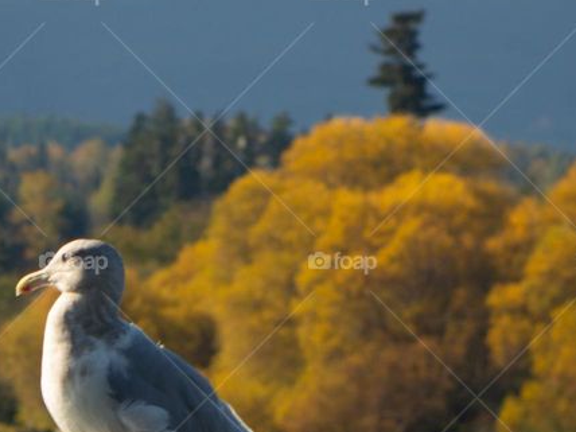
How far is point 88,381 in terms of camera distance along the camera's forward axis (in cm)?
924

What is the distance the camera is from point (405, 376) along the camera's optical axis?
79.4 meters

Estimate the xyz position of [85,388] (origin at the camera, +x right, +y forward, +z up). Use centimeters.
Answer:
(-81, 924, -69)

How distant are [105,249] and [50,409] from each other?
0.69 metres

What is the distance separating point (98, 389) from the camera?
9.22 meters

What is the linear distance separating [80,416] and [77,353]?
26cm

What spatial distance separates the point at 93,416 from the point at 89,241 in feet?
2.34

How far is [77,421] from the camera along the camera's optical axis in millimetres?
9333

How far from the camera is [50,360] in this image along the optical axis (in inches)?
367

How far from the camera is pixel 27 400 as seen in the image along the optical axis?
77.0 meters

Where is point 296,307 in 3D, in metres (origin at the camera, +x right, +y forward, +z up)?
(0.29, 76.82, -3.03)

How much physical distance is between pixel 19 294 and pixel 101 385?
598mm

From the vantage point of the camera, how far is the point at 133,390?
30.2 feet

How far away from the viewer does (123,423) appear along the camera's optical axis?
362 inches

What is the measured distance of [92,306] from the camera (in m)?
9.33

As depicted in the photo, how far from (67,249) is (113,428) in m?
0.75

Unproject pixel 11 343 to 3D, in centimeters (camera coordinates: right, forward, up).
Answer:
(-892, 7496, -413)
